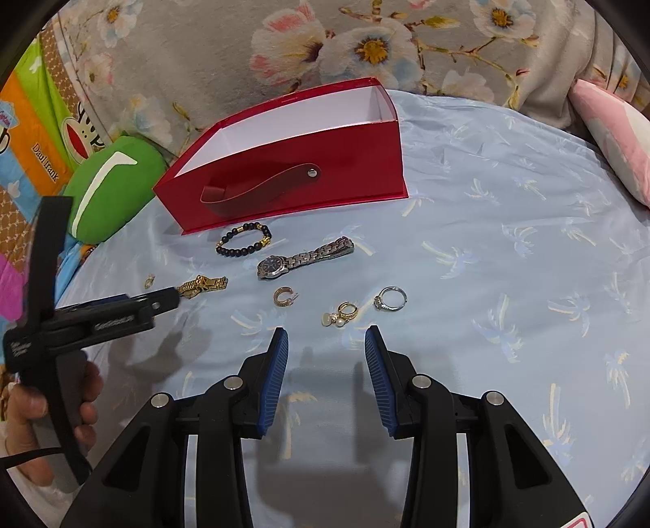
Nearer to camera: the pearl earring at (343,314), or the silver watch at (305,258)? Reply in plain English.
The pearl earring is nearer the lens.
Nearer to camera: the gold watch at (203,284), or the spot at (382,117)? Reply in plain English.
The gold watch at (203,284) is nearer the lens.
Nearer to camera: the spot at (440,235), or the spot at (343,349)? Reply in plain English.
The spot at (343,349) is nearer the lens.
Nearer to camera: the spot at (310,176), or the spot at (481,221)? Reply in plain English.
The spot at (481,221) is nearer the lens.
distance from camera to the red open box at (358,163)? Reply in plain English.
It's 9.4 inches away.
